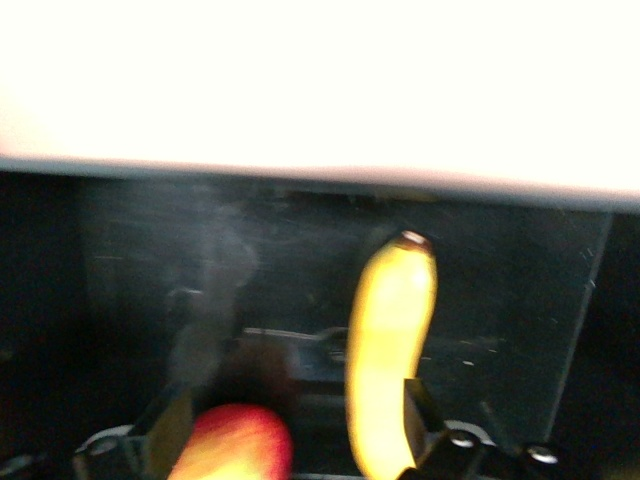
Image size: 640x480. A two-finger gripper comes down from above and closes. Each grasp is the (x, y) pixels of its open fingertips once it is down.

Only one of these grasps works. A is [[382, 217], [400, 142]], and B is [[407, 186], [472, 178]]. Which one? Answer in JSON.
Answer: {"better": "A", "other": "finger_hits_object"}

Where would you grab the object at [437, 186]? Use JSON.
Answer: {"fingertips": [[423, 205], [431, 156]]}

